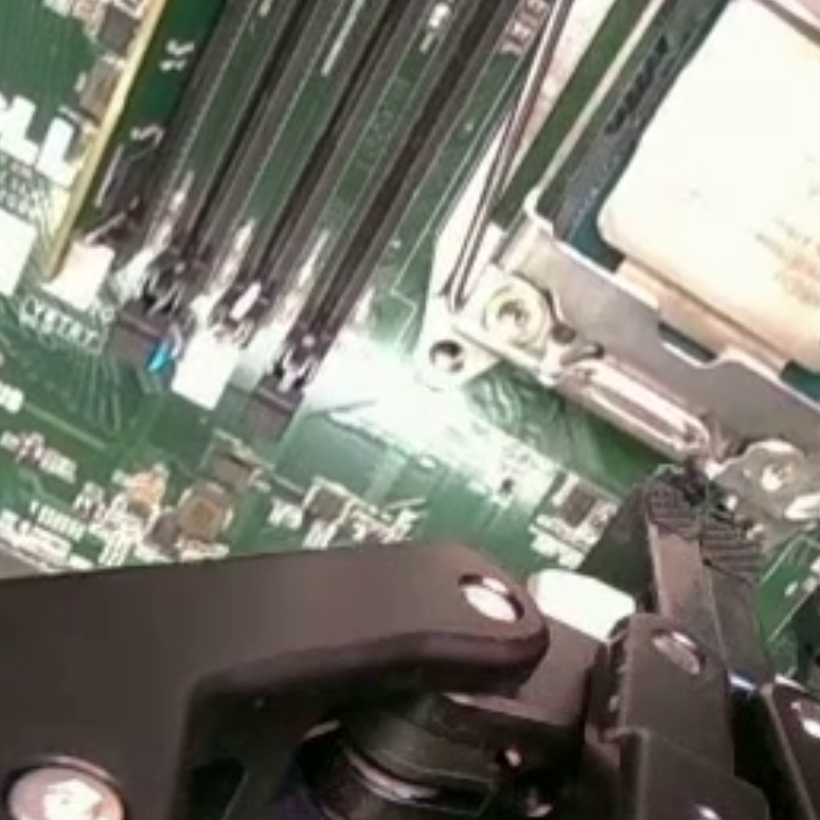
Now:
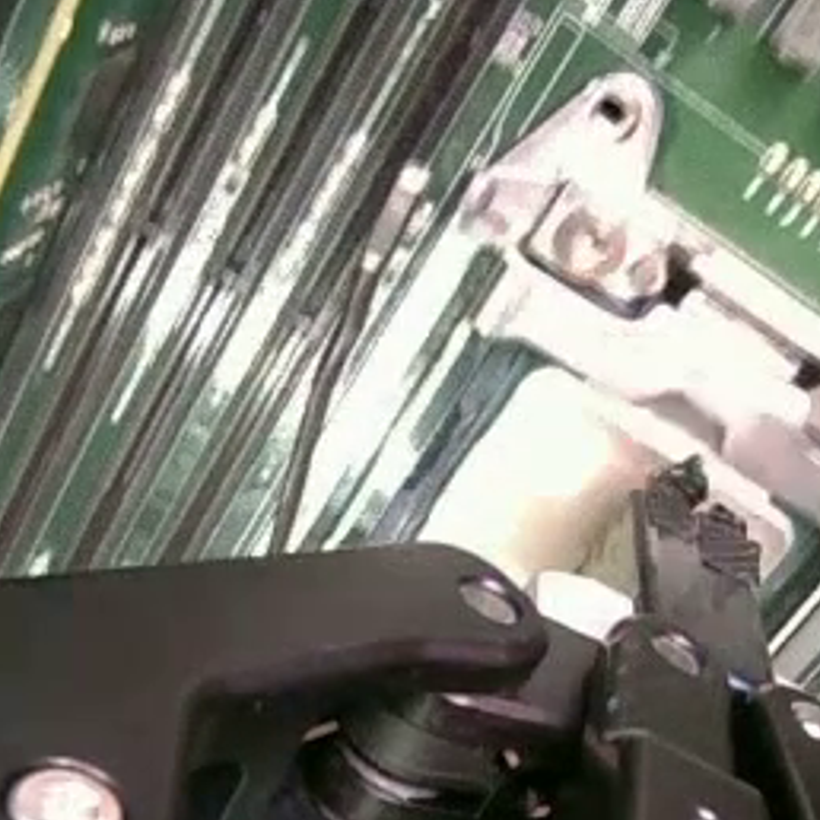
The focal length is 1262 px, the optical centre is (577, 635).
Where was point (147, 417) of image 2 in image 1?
[356, 71]
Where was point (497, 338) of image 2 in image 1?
out of view
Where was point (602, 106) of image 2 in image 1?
out of view
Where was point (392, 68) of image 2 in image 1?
out of view
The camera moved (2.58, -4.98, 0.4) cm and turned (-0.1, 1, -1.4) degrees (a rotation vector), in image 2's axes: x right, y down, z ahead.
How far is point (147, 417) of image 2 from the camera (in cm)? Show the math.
In image 1: (356, 71)
Lens distortion: small
Corrected for the turn = (356, 71) rotated by (0.1, -1, 1.4) degrees = (347, 61)
Parallax in y = 61 - 417 = -356 px
Pixels from centre = 61 - 635 = -574 px
Depth = (focal length * move down - pixels from centre * move ahead) / parallax = (1262 * (-4.98) - (-574) * 0.4) / (-356) = (-6284.76 - (-229.6)) / (-356) = -6055.16 / (-356) = 17.0 cm
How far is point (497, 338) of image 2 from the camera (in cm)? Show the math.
In image 1: out of view, so can't triangulate
Depth by eye ~ 15.6 cm
